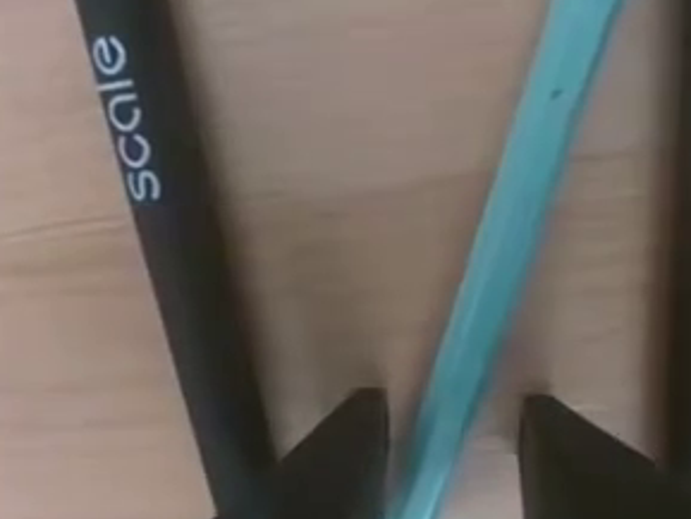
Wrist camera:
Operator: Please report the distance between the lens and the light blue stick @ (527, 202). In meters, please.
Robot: 0.092
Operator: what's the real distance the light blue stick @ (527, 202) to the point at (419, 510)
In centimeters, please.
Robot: 4.5
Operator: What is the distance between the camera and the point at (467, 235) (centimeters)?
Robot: 9.5
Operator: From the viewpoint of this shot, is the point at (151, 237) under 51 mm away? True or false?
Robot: false
